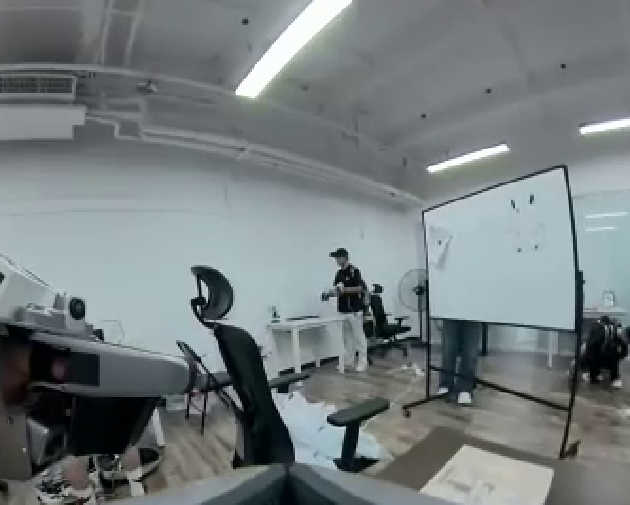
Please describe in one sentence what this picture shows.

The picture shows a white-walled room with a wooden-style floor, containing a whiteboard on a wheeled stand, black office chairs, a white table, a standing fan and several people, with part of a machine visible on the left.

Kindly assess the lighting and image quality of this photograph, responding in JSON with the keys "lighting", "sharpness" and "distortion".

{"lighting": "bright ceiling strip lights", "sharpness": "somewhat soft, with limited fine detail", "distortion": "visible wide-angle curvature"}

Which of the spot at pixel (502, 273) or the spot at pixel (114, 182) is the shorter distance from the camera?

spot at pixel (502, 273)

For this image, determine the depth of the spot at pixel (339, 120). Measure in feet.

14.6

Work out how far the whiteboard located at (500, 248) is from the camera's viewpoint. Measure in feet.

5.7

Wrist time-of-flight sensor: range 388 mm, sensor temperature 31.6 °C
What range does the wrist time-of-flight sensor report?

388 mm

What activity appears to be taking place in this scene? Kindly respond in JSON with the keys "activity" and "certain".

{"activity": "A person in a dark cap is standing near a white table and holding an object; the specific task is not clear", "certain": false}

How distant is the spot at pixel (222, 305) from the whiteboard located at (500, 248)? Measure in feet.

5.8

